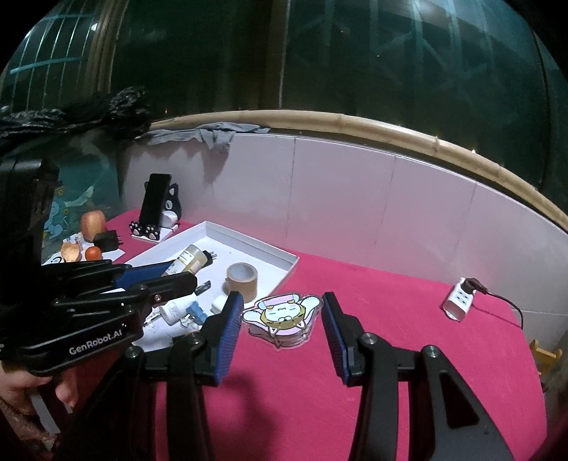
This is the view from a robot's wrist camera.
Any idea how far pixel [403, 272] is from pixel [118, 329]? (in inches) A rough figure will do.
approx. 19 inches
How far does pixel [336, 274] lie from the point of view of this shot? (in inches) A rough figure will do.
approx. 16 inches
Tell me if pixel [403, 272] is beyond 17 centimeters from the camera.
yes
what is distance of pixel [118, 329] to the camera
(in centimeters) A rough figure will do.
approx. 9 centimeters
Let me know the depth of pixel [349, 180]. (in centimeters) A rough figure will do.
approx. 38 centimeters
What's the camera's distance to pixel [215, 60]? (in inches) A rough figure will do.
approx. 17 inches
